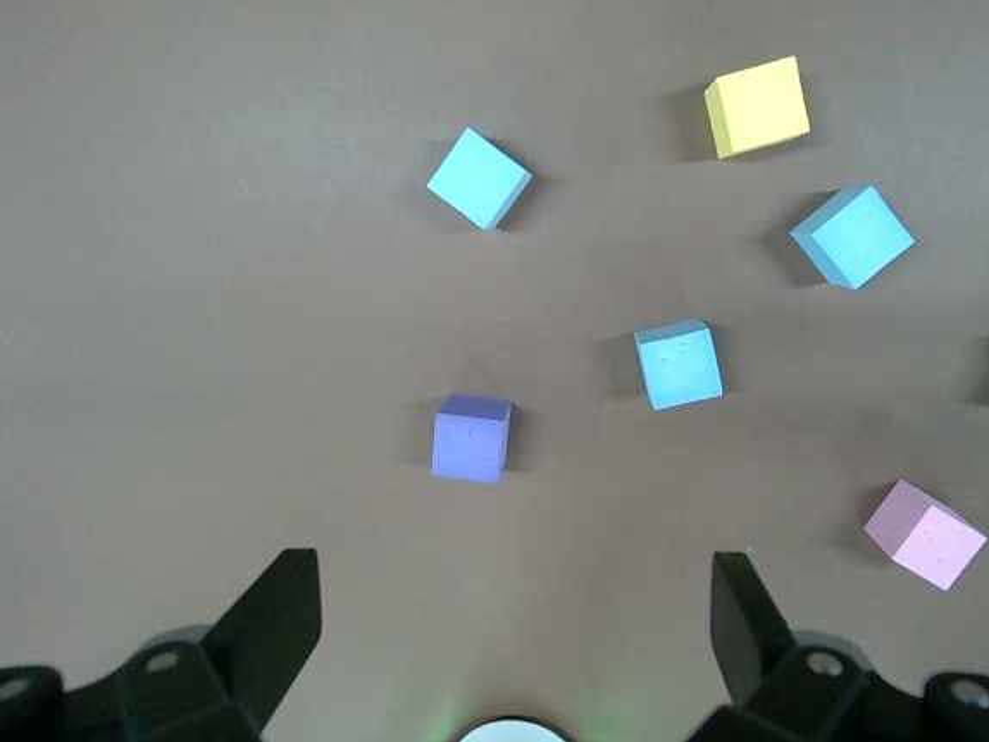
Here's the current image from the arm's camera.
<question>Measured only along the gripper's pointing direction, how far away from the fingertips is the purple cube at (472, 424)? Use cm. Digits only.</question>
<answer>41.9</answer>
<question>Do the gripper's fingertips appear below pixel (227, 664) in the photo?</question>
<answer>no</answer>
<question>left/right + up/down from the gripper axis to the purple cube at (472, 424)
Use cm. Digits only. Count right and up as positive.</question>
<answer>[-6.4, -5.0]</answer>
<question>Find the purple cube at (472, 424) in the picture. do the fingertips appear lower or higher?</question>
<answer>lower</answer>
